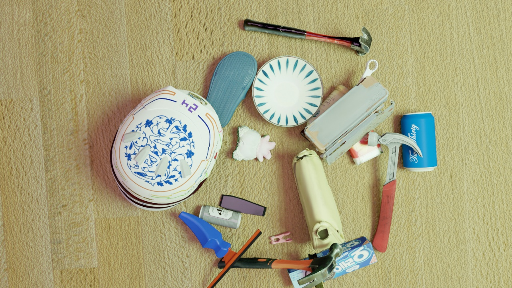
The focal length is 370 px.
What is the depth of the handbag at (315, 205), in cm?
90.0
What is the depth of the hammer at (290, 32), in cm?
92.4
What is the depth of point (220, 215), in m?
0.942
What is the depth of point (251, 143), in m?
0.942
